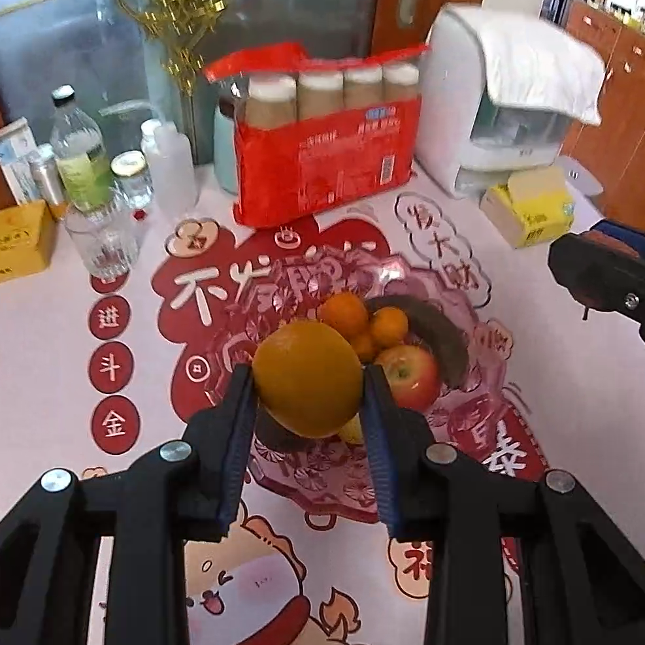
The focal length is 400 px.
> Leaving out the nearer of the small round orange citrus fruit at column 305, row 368 and the red apple to the camera, is the red apple the one left?
yes
> After rotating the frame by 180°, which direction from the small round orange citrus fruit at column 305, row 368, right or left, would you look to find the red apple?
left
> If this image were rotated 180 degrees, on which side of the small round orange citrus fruit at column 305, row 368 would the red apple be, left or right?
left
